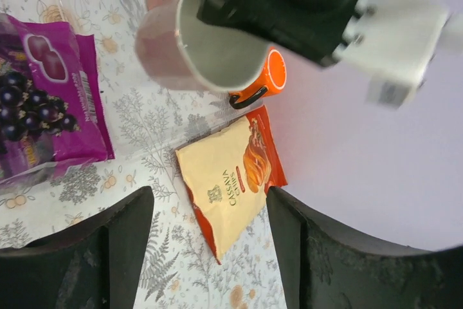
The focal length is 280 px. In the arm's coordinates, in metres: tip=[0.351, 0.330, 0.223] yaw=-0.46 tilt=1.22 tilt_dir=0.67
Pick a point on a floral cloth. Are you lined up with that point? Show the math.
Floral cloth: pixel (159, 118)
Where the gripper would land if lowered straight down: (55, 194)
Offset right in the image ≈ 0.129 m
Offset up in the image ≈ 0.106 m
Image right, in the arm's axes = (cos(yaw), sin(yaw)) = (cos(-0.46), sin(-0.46)) = (0.896, -0.444)
Image up, in the arm's axes = (-sin(yaw), cos(yaw)) = (0.444, 0.896)
Move = offset right * image right + offset up * image up = 0.129 * (0.896, -0.444) + 0.106 * (0.444, 0.896) = (0.163, 0.038) m
Target = tip + move = (0.351, 0.330) + (0.163, 0.038) = (0.514, 0.368) m
Length of the move = sqrt(0.163^2 + 0.038^2) = 0.167 m
Lined up (within 0.02 m)? 0.167 >= 0.02, so no
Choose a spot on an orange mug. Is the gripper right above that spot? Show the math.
Orange mug: pixel (267, 86)
Where the gripper would land if lowered straight down: (55, 194)
Offset right in the image ≈ 0.292 m
Offset up in the image ≈ 0.181 m
Image right, in the arm's axes = (cos(yaw), sin(yaw)) = (cos(-0.46), sin(-0.46)) = (0.896, -0.444)
Image up, in the arm's axes = (-sin(yaw), cos(yaw)) = (0.444, 0.896)
Move = offset right * image right + offset up * image up = 0.292 * (0.896, -0.444) + 0.181 * (0.444, 0.896) = (0.342, 0.033) m
Target = tip + move = (0.351, 0.330) + (0.342, 0.033) = (0.693, 0.363) m
Length of the move = sqrt(0.342^2 + 0.033^2) = 0.344 m
Lined up (within 0.02 m)? 0.344 >= 0.02, so no
